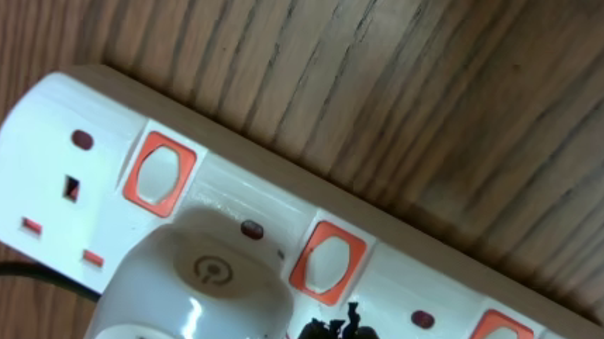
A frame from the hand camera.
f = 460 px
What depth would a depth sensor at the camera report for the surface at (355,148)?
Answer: About 13.7 cm from the camera.
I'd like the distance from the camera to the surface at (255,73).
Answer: Roughly 13.8 cm.
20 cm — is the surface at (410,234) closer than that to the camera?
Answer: Yes
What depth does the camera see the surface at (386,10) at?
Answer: Depth: 12.1 cm.
